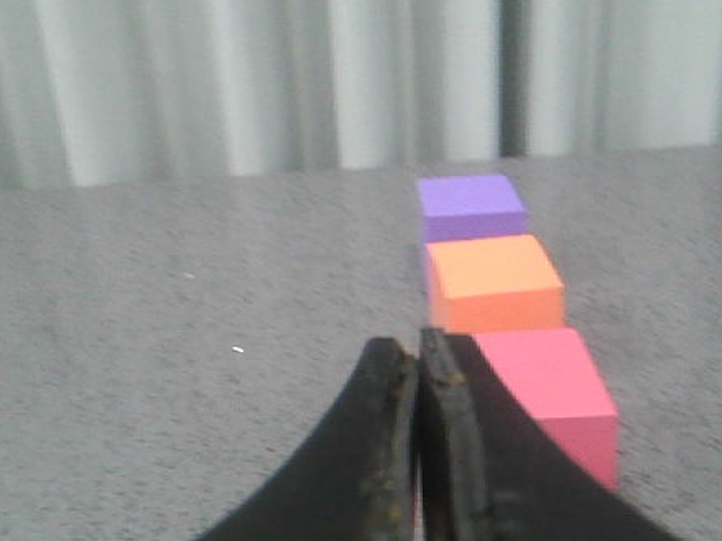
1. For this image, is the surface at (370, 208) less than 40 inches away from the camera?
yes
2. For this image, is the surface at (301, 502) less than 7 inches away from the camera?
yes
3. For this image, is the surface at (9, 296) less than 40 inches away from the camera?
yes
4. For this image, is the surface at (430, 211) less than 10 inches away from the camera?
no
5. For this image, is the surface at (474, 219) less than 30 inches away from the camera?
yes
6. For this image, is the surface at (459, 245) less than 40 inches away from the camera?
yes
